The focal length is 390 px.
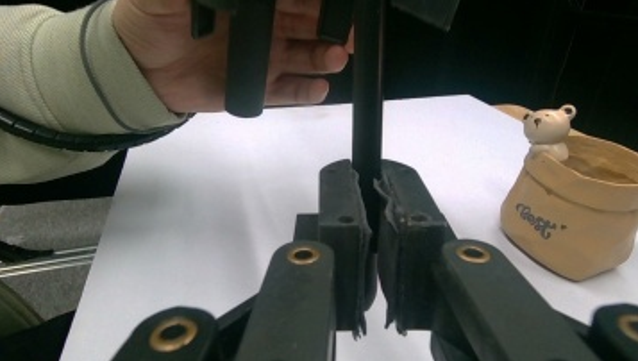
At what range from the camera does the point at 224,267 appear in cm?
26.3

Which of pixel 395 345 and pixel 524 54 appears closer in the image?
pixel 395 345

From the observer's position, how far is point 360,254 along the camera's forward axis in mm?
76

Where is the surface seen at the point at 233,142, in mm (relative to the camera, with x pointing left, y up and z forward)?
(96, 44, 439)

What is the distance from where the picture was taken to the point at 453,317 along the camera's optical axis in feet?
0.224

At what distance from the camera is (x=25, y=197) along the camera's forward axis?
143.9 centimetres

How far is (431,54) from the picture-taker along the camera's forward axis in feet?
4.097

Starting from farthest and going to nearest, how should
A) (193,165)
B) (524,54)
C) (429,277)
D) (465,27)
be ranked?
(524,54) > (465,27) > (193,165) > (429,277)

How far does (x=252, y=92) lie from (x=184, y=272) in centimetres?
12.6

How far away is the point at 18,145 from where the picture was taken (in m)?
0.266

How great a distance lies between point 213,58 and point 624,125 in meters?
1.524

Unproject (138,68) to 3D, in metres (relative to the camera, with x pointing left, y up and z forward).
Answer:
(0.106, 0.066, 0.229)

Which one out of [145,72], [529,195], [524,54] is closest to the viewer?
[145,72]

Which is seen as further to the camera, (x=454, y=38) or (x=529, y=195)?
(x=454, y=38)

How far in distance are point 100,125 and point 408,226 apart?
0.242 metres

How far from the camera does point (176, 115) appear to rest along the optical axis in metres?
0.259

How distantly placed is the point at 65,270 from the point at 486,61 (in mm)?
1553

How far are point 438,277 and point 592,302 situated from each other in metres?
0.234

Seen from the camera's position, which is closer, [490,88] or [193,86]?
[193,86]

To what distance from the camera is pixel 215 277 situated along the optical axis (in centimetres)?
25.4

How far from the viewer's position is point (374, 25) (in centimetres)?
8.9

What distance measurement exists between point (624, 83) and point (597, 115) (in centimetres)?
12.9

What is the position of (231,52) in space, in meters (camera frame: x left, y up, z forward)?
(0.049, 0.072, 0.218)
